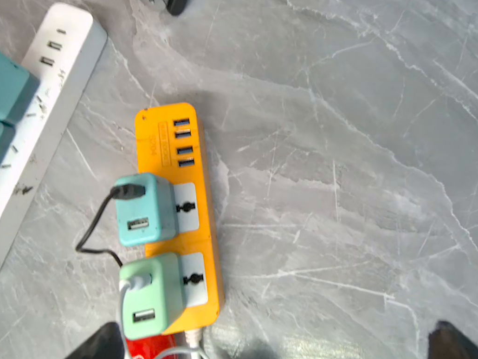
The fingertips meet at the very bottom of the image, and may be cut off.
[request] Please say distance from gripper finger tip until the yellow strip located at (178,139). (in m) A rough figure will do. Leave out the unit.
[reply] 0.18
